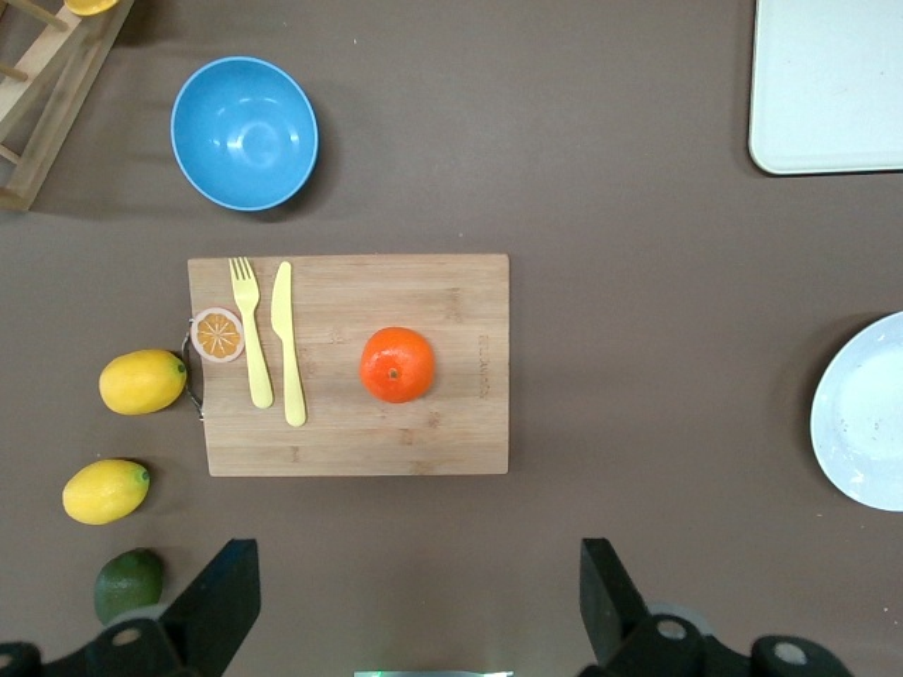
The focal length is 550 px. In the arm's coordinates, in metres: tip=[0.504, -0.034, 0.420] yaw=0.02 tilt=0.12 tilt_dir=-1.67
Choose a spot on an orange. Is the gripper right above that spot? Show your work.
Orange: pixel (397, 360)
Going straight down, the gripper lands at: (451, 321)
Offset right in the picture ≈ -0.052 m
Offset up in the picture ≈ -0.027 m
Picture right, in the arm's axes = (cos(yaw), sin(yaw)) = (cos(0.02), sin(0.02)) = (1.000, 0.020)
Picture up, in the arm's axes = (-sin(yaw), cos(yaw)) = (-0.020, 1.000)
Move = offset right × picture right + offset up × picture up = -0.052 × (1.000, 0.020) + (-0.027) × (-0.020, 1.000) = (-0.051, -0.028) m
New position = tip + move = (0.504, -0.034) + (-0.051, -0.028) = (0.453, -0.062) m
Distance to move = √((-0.051)² + (-0.028)²) = 0.058 m
Lined up (within 0.02 m)? 0.058 ≥ 0.02, so no
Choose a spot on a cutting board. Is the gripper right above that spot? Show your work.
Cutting board: pixel (449, 296)
Going straight down, the gripper lands at: (451, 321)
Offset right in the picture ≈ -0.001 m
Offset up in the picture ≈ 0.025 m
Picture right, in the arm's axes = (cos(yaw), sin(yaw)) = (cos(0.02), sin(0.02)) = (1.000, 0.020)
Picture up, in the arm's axes = (-sin(yaw), cos(yaw)) = (-0.020, 1.000)
Move = offset right × picture right + offset up × picture up = -0.001 × (1.000, 0.020) + 0.025 × (-0.020, 1.000) = (-0.002, 0.025) m
New position = tip + move = (0.504, -0.034) + (-0.002, 0.025) = (0.502, -0.009) m
Distance to move = √((-0.002)² + 0.025²) = 0.025 m
Lined up (within 0.02 m)? 0.025 ≥ 0.02, so no
